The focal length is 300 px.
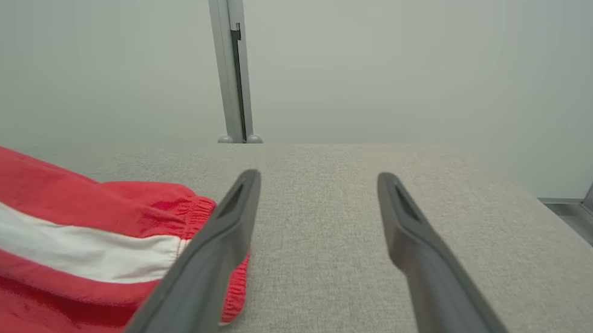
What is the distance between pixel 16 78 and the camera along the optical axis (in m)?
0.700

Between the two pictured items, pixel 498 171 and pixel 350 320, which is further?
pixel 498 171

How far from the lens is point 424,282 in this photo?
0.067 m

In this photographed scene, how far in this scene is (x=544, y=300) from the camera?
0.678 ft

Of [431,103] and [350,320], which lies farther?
[431,103]

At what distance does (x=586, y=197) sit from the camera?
2.452ft

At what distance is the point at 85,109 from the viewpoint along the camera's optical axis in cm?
73.0

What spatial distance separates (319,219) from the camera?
0.285 meters

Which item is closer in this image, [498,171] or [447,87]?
[498,171]

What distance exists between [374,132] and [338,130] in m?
0.090

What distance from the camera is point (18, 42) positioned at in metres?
0.658

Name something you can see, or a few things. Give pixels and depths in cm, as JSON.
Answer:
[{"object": "garment", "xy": [57, 239], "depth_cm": 15.8}]

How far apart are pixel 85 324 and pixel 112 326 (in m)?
0.013

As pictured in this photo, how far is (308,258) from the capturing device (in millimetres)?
244

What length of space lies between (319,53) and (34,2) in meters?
0.594

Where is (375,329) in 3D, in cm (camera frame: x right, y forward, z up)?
(5.3, 19.4, -11.0)

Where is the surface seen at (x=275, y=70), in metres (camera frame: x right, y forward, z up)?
(-0.046, 0.671, 0.218)

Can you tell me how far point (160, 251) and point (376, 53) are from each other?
23.81 inches
